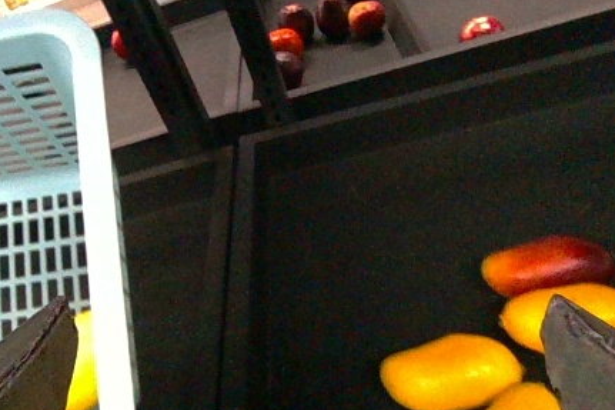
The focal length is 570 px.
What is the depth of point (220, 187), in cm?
79.6
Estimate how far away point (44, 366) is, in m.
0.086
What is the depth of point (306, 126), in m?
0.821
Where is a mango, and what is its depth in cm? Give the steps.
Position in the image: (455, 372)
Opposite edges: (391, 397), (512, 354)
Apparent size = √((512 − 391)² + (397 − 354)²) = 128 px
Real size ≈ 11.2 cm
Depth = focal length × real size / apparent size = 570 × 11.2 / 128 = 49.9 cm
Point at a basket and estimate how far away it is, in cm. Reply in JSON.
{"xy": [99, 265], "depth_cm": 30.7}
